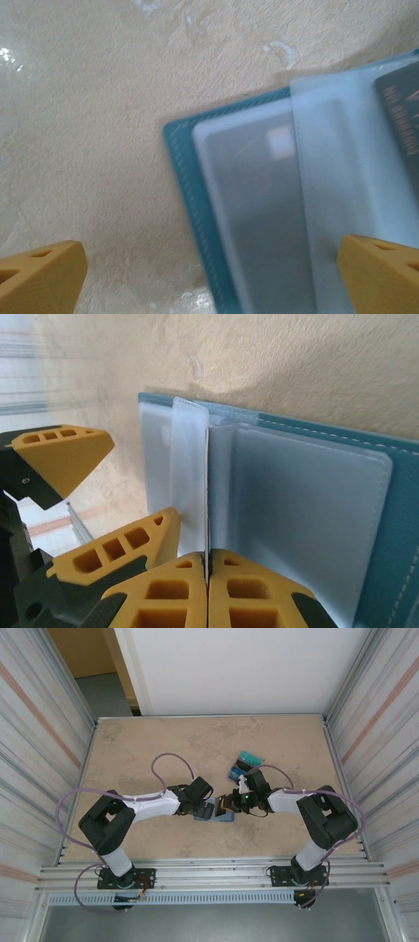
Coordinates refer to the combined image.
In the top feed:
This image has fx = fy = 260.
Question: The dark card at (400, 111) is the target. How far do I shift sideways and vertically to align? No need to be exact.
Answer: 69 mm to the right; 46 mm up

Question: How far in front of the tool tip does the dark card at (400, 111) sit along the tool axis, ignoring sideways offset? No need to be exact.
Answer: 20 mm

